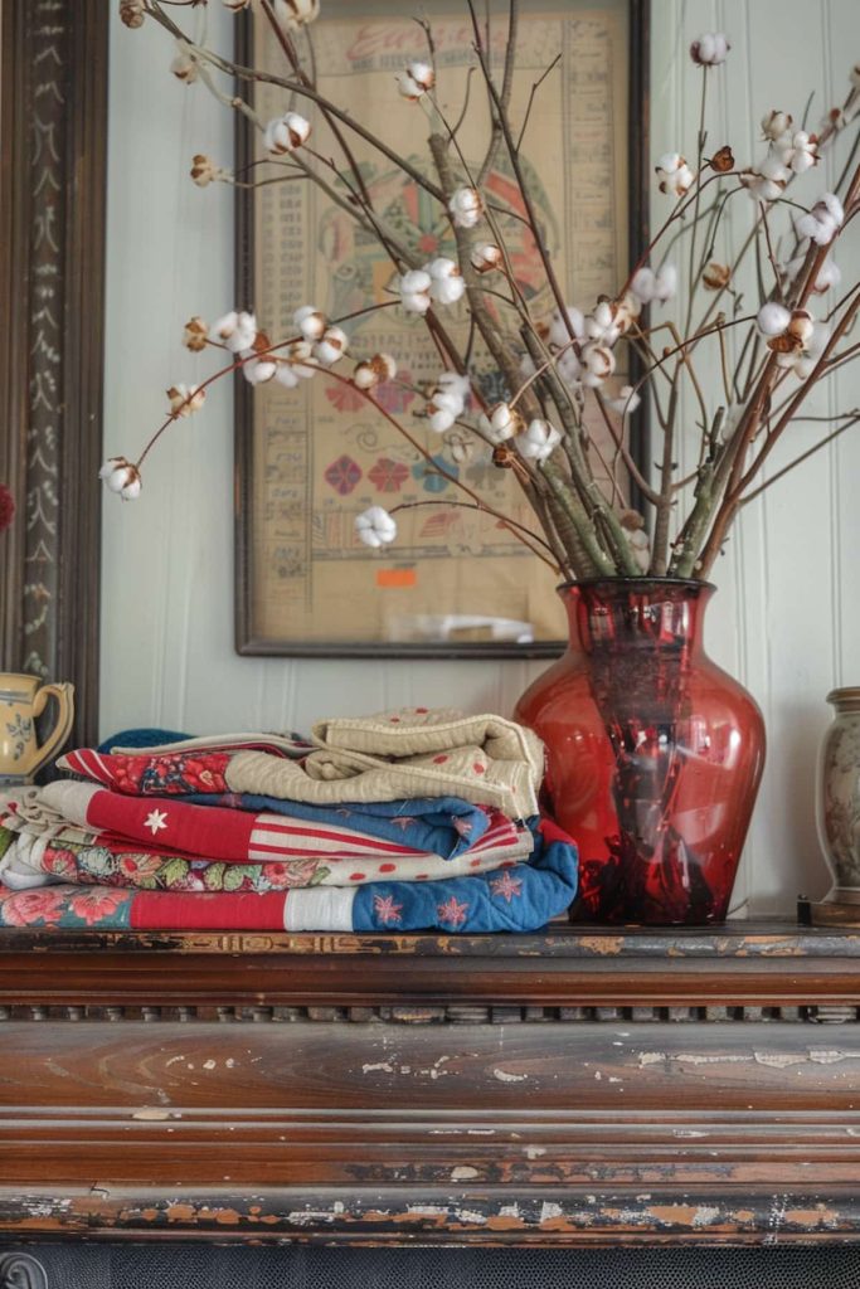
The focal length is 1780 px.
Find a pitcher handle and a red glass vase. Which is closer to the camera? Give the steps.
Pitcher handle: pixel (62, 719), depth ~ 152.2 cm
Red glass vase: pixel (646, 753), depth ~ 134.2 cm
Depths: 134.2 < 152.2
Answer: red glass vase
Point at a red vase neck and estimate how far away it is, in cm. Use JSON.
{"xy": [636, 613], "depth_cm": 136.6}
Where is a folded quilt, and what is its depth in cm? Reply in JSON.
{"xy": [348, 762], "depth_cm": 129.4}
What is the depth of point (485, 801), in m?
1.258
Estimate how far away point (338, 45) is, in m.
1.649
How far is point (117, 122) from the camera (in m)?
1.664
